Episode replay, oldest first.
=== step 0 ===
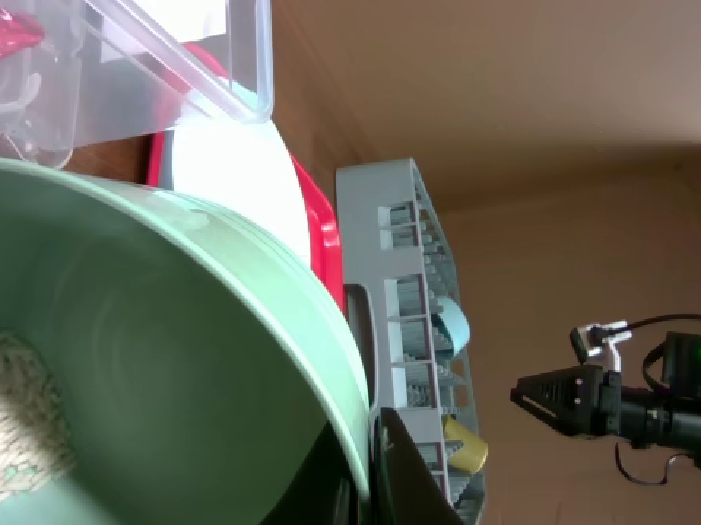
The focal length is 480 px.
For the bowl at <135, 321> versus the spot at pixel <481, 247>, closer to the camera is the bowl at <135, 321>.
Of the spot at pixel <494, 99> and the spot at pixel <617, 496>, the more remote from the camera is the spot at pixel <617, 496>.
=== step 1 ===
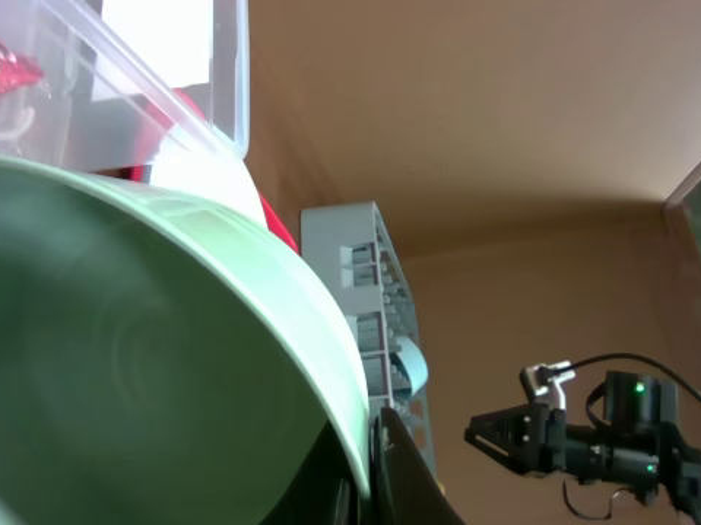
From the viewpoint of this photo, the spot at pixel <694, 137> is 0.820 metres away.
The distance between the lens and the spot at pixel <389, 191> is 0.909 metres.
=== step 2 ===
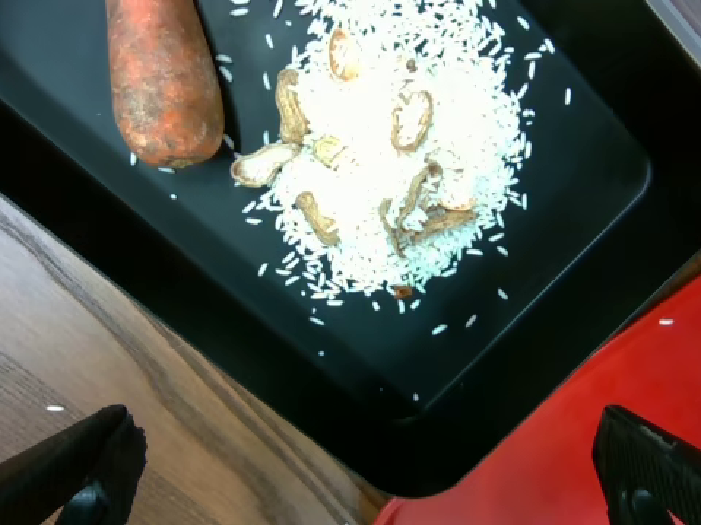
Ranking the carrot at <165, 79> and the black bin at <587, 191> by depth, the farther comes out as the black bin.
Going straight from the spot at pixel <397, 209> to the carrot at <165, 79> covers 0.090 metres.
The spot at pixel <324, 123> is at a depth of 0.181 metres.
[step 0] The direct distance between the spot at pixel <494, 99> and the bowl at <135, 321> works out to 0.740 metres.
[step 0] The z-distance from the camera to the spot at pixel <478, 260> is 1.089 metres.
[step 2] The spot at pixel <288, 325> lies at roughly 0.205 metres from the camera.
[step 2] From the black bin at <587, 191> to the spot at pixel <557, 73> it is 0.051 metres.
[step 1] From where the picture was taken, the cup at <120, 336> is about 0.120 metres away.
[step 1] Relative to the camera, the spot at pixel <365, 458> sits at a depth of 0.072 metres.
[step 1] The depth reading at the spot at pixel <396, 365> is 0.788 metres.
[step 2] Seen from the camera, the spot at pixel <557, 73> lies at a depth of 0.187 metres.
